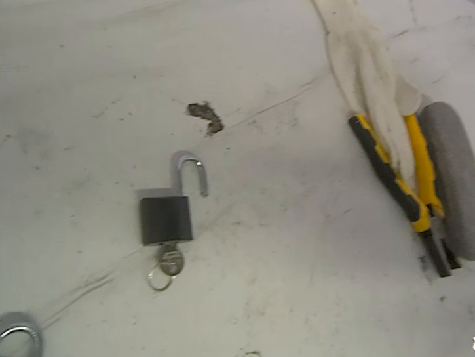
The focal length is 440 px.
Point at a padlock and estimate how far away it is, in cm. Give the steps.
Pixel: (164, 210)
Edges: (157, 245), (189, 153)
Size in the image = sqrt((189 - 157)^2 + (245 - 153)^2) = 97 px
True size ≈ 6.8 cm
Depth = focal length * true size / size in the image = 440 * 6.8 / 97 = 30.8 cm
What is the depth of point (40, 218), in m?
0.257
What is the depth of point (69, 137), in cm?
28.2
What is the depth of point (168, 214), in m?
0.289
